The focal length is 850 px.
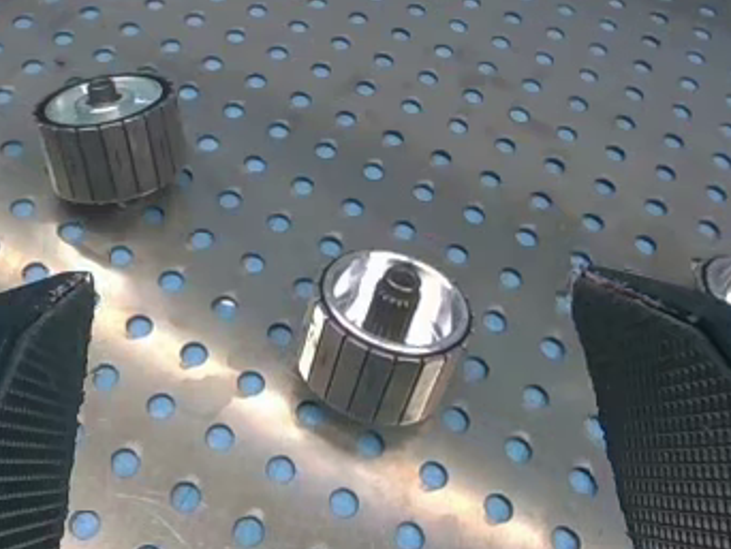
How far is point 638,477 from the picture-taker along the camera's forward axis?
0.10 meters

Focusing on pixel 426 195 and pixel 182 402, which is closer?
pixel 182 402

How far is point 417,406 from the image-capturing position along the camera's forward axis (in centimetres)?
20.4

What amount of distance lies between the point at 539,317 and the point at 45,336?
0.608ft

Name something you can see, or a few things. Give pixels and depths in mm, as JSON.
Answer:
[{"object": "roller", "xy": [385, 330], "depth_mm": 194}]

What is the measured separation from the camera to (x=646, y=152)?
30.1cm

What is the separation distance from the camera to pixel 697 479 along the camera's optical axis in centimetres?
8.3

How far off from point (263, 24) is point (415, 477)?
0.17 meters

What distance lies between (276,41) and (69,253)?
11.6cm

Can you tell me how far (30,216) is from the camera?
0.756 feet

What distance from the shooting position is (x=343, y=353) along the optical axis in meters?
0.19

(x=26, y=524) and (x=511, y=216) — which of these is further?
(x=511, y=216)

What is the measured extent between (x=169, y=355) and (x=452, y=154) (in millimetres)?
119

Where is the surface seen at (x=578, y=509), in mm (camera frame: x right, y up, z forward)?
(50, -56, 216)

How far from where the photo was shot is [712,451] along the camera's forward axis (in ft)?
0.27

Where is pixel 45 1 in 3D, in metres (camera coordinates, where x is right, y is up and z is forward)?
(-0.115, 0.099, 0.286)

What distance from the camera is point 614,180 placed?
29.0 centimetres

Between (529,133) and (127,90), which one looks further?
(529,133)
